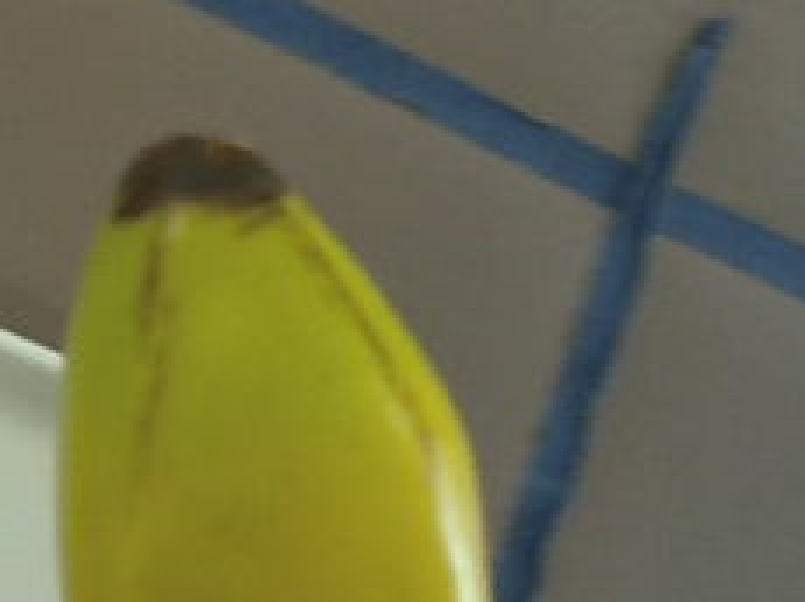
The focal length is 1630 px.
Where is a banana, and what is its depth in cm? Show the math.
Pixel: (274, 547)
Edge pixels: (59, 550), (478, 519)
Span in the image = sqrt((478 - 59)^2 + (550 - 519)^2) = 420 px
Real span: about 3.4 cm
Distance = focal length * real span / span in the image = 1630 * 3.4 / 420 = 13.2 cm
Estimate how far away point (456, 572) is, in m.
0.124
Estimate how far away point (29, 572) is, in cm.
27.0
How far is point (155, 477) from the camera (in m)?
0.127
